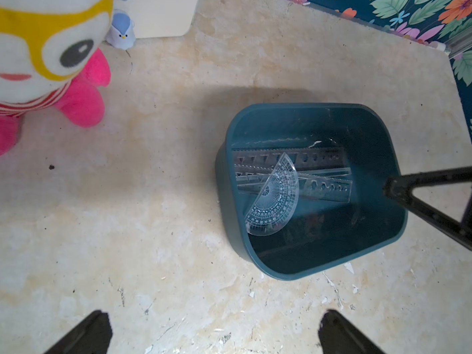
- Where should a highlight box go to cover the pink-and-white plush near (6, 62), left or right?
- Left.
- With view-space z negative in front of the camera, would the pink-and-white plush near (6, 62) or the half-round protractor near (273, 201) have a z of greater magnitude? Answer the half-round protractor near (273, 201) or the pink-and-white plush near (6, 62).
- The half-round protractor.
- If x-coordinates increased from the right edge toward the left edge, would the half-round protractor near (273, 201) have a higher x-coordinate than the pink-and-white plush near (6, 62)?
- No.
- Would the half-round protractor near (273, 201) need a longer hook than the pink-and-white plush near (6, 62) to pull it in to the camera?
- Yes.
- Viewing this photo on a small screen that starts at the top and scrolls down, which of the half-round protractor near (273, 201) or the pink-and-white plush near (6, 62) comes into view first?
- The pink-and-white plush.
